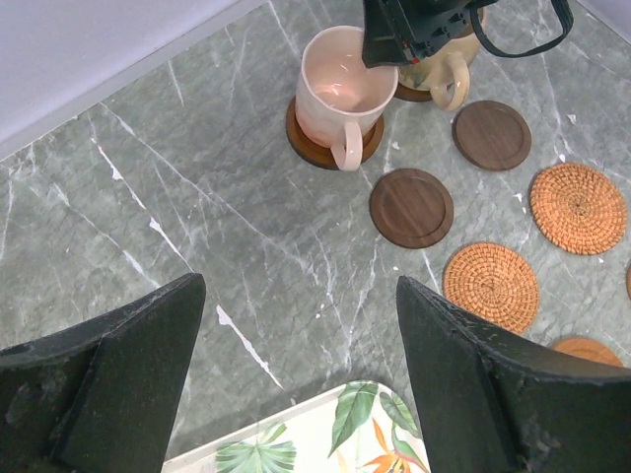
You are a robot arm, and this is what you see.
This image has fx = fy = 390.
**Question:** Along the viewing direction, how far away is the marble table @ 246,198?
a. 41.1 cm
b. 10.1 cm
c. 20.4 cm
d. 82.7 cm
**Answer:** a.

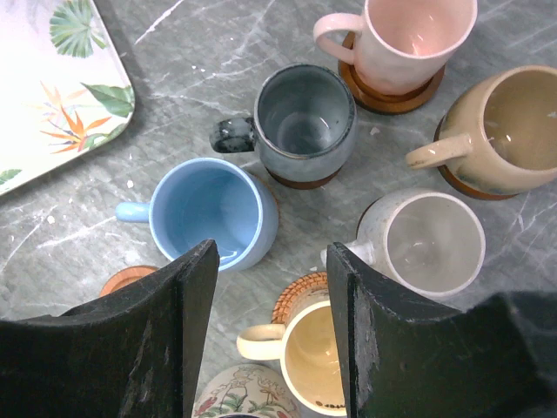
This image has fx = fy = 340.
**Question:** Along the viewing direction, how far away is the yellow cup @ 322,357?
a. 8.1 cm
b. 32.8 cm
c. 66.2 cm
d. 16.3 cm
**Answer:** b.

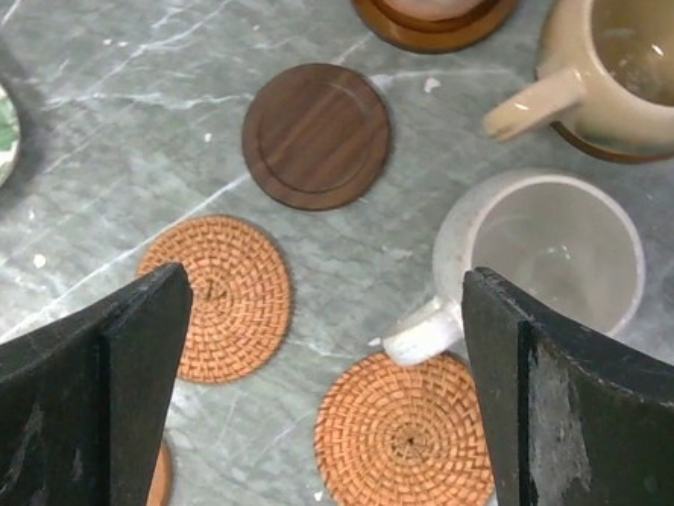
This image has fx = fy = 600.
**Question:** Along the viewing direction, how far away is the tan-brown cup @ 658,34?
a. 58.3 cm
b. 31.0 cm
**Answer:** b.

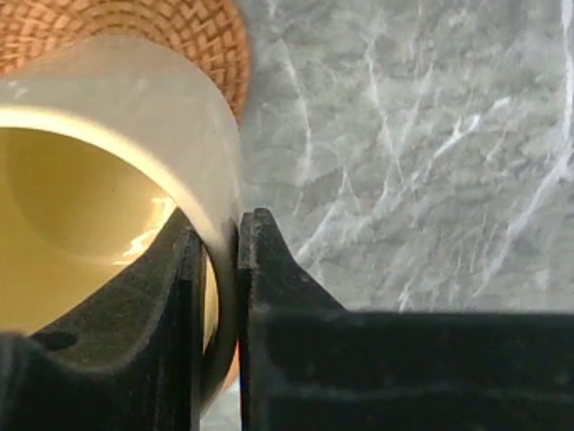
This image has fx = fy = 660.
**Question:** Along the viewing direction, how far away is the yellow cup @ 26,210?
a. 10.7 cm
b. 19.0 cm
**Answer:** b.

